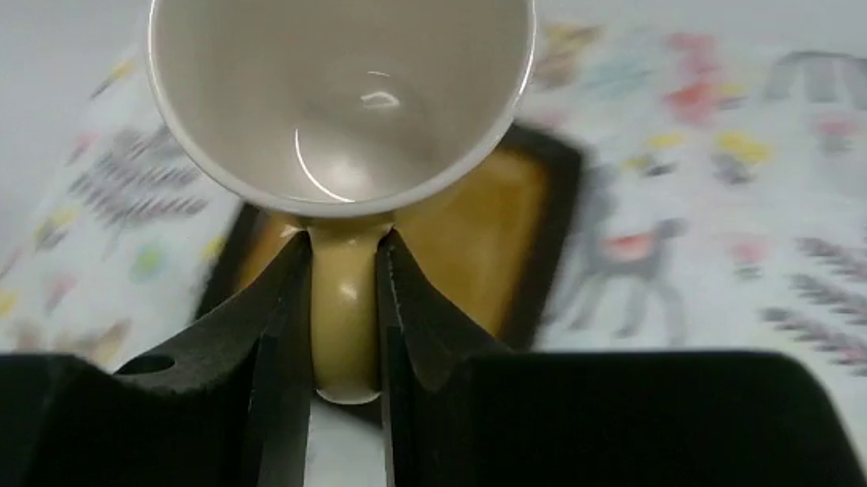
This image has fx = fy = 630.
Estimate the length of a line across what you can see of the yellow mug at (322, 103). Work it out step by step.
Real size ≈ 7.3 cm
Endpoints: (150, 19), (466, 174)
Size in the image = sqrt((466 - 150)^2 + (174 - 19)^2) = 352 px
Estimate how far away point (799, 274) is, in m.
0.337
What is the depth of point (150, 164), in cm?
45.7
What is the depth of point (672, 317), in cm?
34.0
